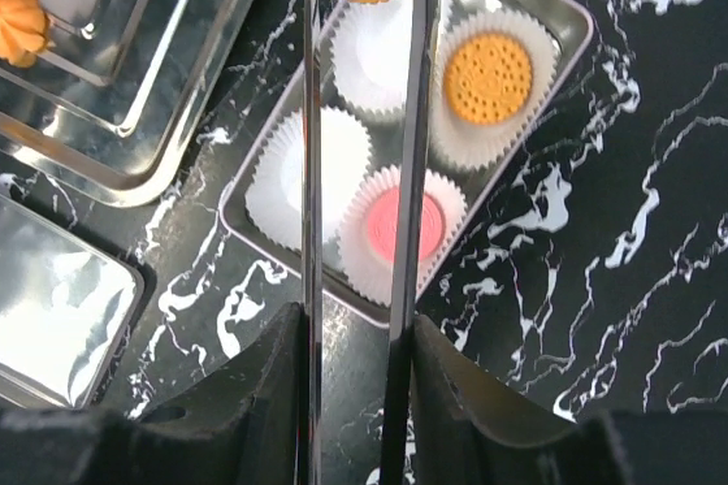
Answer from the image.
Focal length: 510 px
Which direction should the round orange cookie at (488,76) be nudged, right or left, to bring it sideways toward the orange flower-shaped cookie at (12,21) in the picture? left
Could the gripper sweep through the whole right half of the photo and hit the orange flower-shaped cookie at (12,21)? no
